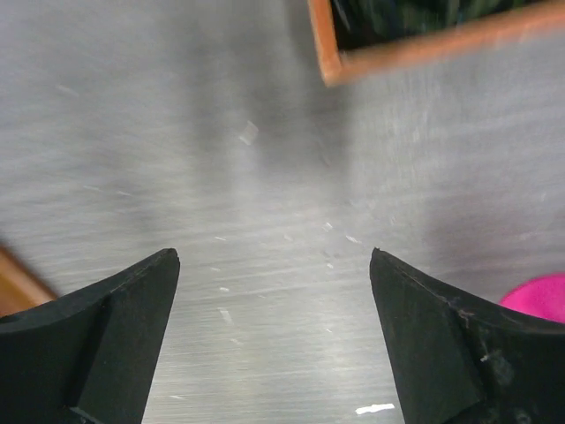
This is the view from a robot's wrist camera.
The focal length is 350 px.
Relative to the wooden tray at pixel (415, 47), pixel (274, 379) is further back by 16.0 cm.
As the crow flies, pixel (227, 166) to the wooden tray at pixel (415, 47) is 11.7 cm.
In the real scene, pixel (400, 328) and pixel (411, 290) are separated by 1.8 cm, point to point.
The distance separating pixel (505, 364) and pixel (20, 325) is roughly 9.1 cm.
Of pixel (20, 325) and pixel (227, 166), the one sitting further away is pixel (227, 166).
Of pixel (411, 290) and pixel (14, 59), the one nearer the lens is pixel (411, 290).
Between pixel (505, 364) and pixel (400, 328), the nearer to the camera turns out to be pixel (505, 364).
